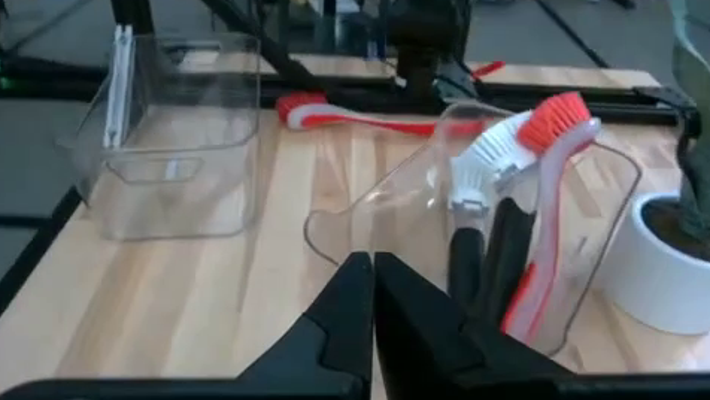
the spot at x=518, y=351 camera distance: 6 centimetres
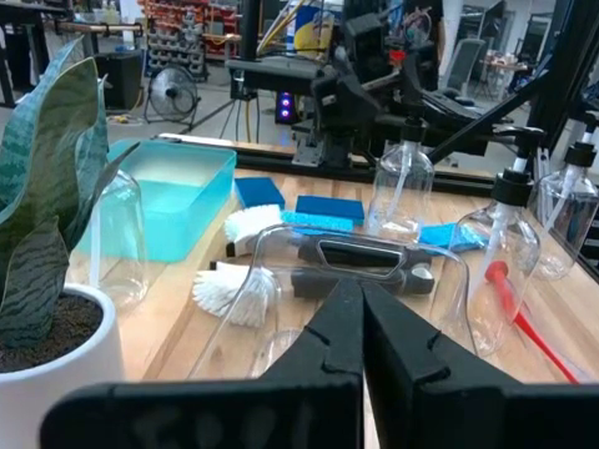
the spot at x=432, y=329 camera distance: 7 centimetres
